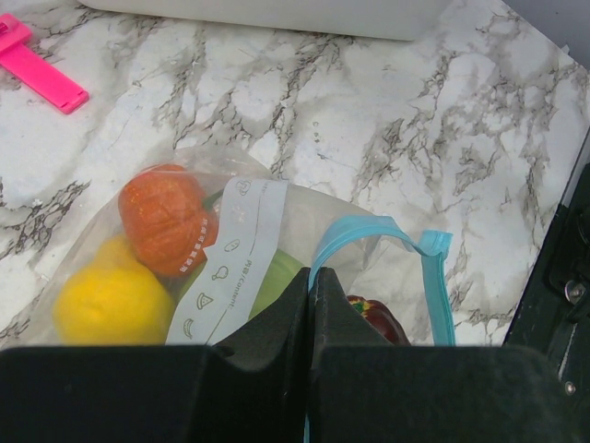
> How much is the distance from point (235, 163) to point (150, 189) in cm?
11.5 centimetres
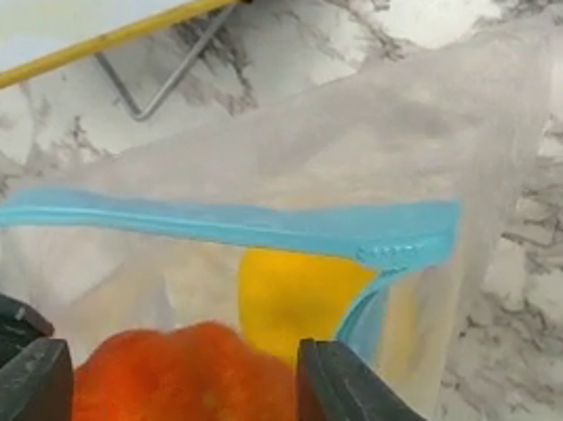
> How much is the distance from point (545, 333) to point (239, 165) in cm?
17.7 centimetres
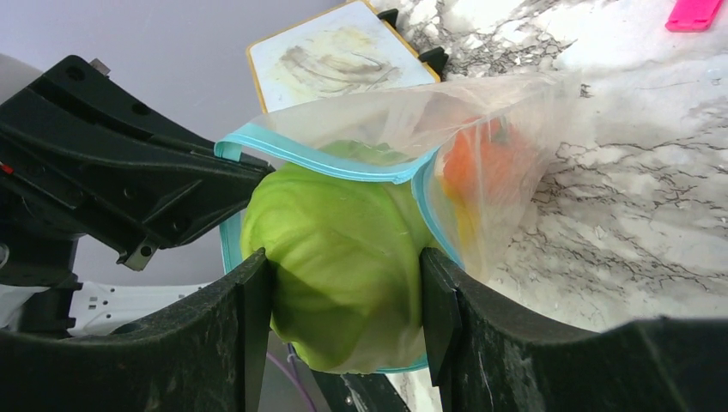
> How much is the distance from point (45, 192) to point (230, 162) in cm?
8.9 centimetres
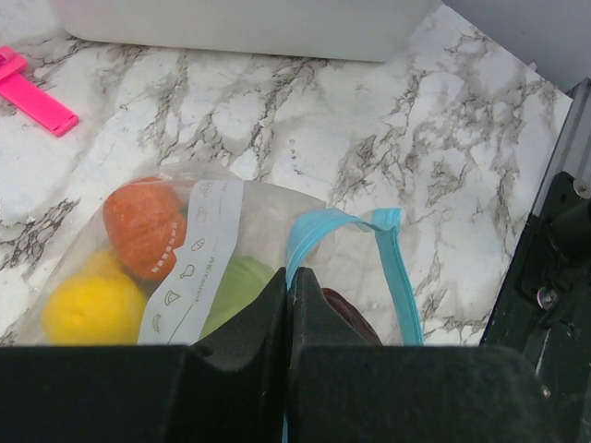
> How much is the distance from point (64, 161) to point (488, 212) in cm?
43.7 centimetres
